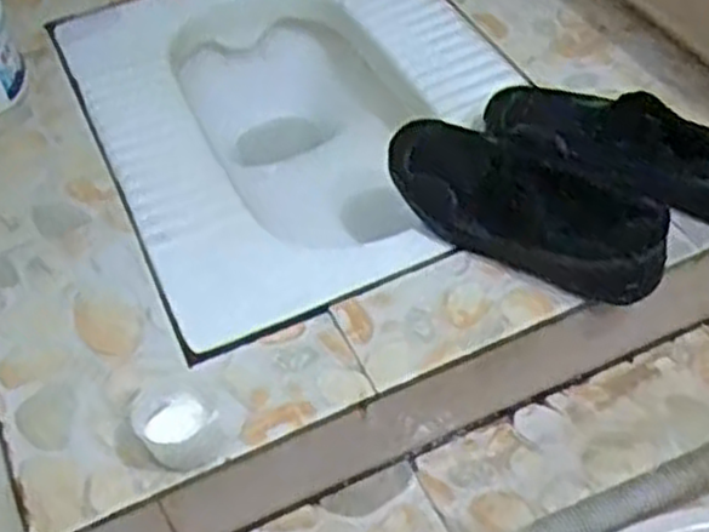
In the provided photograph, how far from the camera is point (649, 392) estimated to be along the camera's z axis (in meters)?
0.816

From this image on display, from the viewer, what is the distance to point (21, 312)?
32.70 inches

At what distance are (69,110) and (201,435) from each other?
0.443m

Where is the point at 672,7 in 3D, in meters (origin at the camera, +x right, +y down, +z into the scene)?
(0.300, -0.244, 0.894)

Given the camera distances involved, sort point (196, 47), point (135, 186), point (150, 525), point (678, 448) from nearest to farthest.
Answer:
point (150, 525) < point (678, 448) < point (135, 186) < point (196, 47)

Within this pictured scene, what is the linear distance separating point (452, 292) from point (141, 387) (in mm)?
252

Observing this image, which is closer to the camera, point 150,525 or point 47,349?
point 150,525

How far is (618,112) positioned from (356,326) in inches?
11.48

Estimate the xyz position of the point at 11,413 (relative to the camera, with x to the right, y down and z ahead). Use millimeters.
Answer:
(-266, 115, 750)

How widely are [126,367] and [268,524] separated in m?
0.170

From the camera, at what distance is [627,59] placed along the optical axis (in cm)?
94.0

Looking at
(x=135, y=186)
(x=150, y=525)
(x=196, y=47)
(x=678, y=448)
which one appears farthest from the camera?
(x=196, y=47)

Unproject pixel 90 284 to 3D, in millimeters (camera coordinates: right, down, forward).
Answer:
(-224, 15, 818)

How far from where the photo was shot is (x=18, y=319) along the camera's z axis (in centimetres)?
82.7

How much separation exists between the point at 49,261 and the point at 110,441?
0.756ft

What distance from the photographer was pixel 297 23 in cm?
114.2

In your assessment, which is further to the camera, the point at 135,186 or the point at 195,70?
the point at 195,70

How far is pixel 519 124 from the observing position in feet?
2.802

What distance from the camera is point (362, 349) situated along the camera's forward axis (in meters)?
0.749

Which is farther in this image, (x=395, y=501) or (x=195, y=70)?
(x=195, y=70)

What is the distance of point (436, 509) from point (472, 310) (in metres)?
0.164

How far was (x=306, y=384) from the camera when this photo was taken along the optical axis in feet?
2.418

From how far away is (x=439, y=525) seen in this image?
0.766 metres
